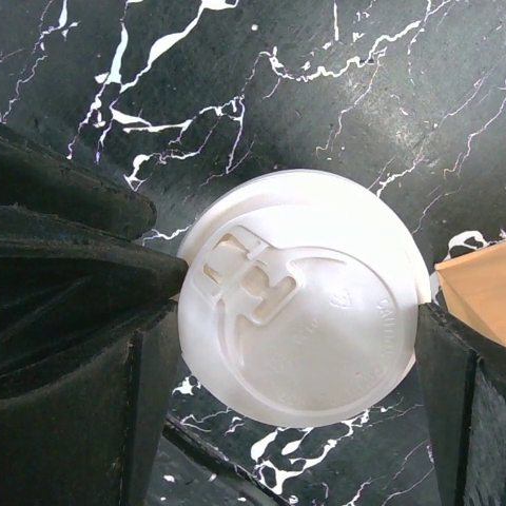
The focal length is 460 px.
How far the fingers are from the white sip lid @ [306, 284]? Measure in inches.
0.6 in
